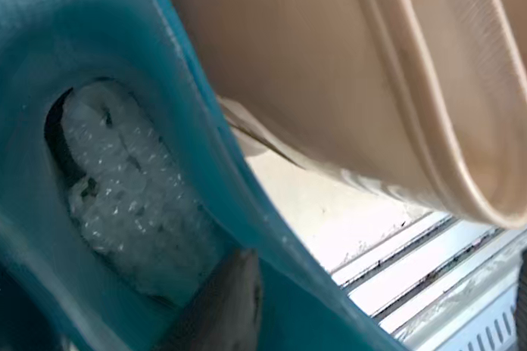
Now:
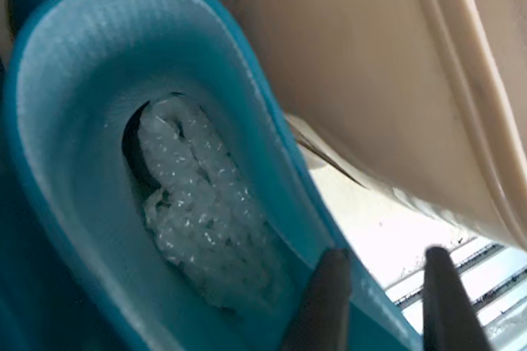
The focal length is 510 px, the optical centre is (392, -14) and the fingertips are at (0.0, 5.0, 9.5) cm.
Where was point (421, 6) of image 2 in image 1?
out of view
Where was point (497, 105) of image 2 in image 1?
[423, 72]
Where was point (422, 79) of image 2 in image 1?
[352, 50]
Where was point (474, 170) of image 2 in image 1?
[403, 138]
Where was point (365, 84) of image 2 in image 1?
[298, 60]
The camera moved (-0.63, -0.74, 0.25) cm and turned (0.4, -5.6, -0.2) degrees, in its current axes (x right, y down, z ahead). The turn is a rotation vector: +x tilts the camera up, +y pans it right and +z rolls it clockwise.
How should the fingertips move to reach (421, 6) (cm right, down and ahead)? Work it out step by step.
Match in image 1: out of view, so can't triangulate
Depth by eye ≈ 15.2 cm
Right of the camera = (x - centre x) · depth / focal length = (421 - 392) · 15.2 / 510 = 0.9 cm
Down from the camera = (y - centre y) · depth / focal length = (6 - (-14)) · 15.2 / 510 = 0.6 cm
Offset = (right, down, depth) - fingertips = (0.9, 0.6, 15.2) - (0.0, 5.0, 9.5) = (0.9, -4.4, 5.7) cm
Between the fingers? no
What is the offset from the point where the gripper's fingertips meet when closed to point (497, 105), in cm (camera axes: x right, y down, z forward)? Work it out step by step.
Match in image 1: (423, 72)
Lens distortion: small
With the camera's turn undone = (423, 72) rotated by (-0.4, 5.6, 0.2) degrees = (473, 77)
Disparity in y = 77 - 105 = -28 px
Pixels from centre = 77 - (-14) = 91 px
Depth = (focal length · move down - pixels from centre · move ahead) / disparity = (510 · (-0.74) - 91 · 0.25) / (-28) = (-377.4 - 22.75) / (-28) = -400.15 / (-28) = 14.3 cm
Right of the camera ≈ 3.0 cm
Down from the camera ≈ 3.1 cm
Offset = (right, down, depth) - fingertips = (3.0, 3.1, 14.3) - (0.0, 5.0, 9.5) = (3.0, -1.9, 4.8) cm
Between the fingers? no
